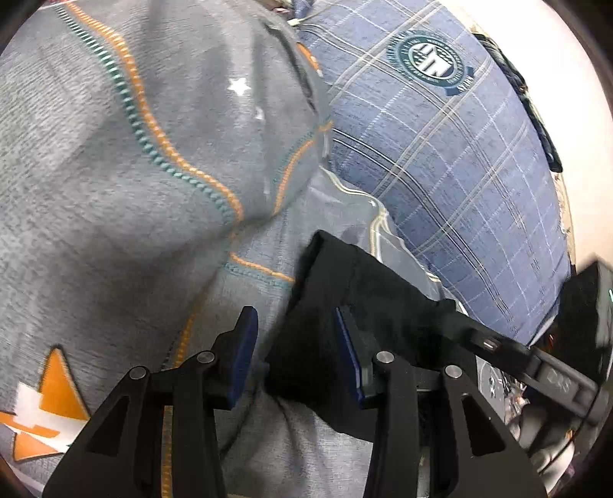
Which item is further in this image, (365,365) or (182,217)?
(182,217)

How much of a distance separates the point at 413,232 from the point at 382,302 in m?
0.27

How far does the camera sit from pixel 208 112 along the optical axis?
11.3 centimetres

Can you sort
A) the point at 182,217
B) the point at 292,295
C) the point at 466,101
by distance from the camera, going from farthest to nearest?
the point at 466,101 → the point at 292,295 → the point at 182,217

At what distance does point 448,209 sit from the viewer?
1.218ft

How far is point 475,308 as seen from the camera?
48.2 centimetres

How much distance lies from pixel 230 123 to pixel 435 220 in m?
0.40

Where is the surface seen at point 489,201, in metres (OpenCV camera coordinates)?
(0.386, -0.101, 0.350)

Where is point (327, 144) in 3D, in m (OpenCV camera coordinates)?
(0.044, -0.157, 0.316)

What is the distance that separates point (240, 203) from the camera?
142 millimetres

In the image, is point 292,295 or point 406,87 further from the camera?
point 406,87

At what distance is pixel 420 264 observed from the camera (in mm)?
420

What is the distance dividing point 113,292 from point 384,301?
0.656 ft

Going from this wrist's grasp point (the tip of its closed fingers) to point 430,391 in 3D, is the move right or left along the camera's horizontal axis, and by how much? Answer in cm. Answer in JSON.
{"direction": "right", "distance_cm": 4.7}

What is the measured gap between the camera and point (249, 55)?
134 mm

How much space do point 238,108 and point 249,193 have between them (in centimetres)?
6.0

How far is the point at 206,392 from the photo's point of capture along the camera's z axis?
0.205 feet

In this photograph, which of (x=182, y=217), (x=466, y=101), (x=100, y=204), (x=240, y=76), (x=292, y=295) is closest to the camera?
(x=100, y=204)

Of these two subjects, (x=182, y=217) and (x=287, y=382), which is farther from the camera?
(x=287, y=382)

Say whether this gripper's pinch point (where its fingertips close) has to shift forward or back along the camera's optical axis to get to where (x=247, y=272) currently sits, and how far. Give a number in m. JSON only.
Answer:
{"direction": "forward", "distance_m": 0.044}

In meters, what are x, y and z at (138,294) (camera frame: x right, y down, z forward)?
(-0.065, 0.017, 0.080)

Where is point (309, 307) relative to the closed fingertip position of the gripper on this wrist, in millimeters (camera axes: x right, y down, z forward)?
(9, 3, 28)

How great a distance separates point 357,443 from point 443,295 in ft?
1.17

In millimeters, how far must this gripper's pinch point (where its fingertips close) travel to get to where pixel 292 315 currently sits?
23

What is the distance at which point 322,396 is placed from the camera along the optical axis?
0.13 m

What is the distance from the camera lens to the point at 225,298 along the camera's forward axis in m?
0.15

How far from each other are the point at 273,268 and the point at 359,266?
7.2cm
